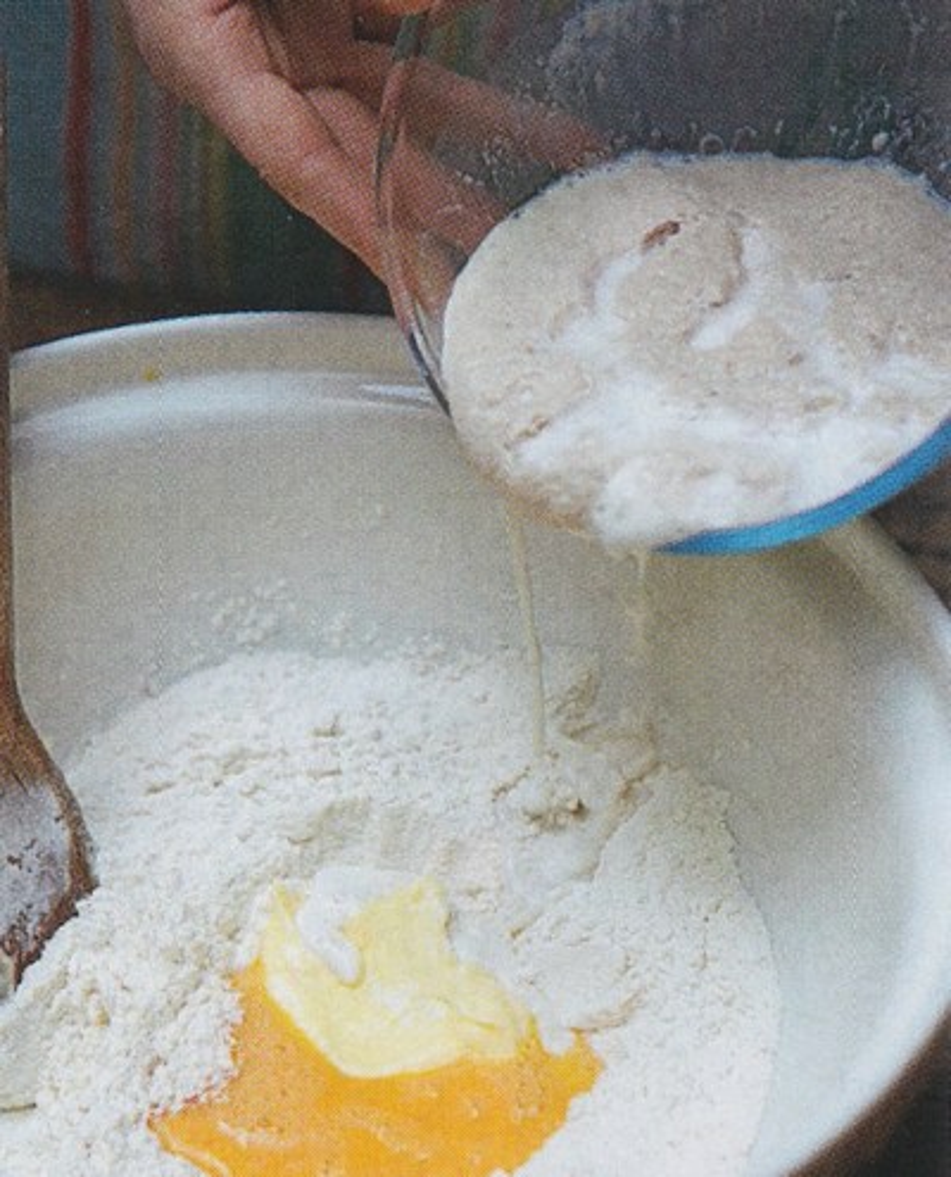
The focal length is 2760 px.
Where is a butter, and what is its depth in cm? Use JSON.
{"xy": [388, 987], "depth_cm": 69.6}
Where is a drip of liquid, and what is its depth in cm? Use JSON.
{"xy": [528, 624], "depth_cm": 71.7}
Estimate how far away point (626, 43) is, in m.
0.670
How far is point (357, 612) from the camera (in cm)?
77.1
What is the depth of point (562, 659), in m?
0.759
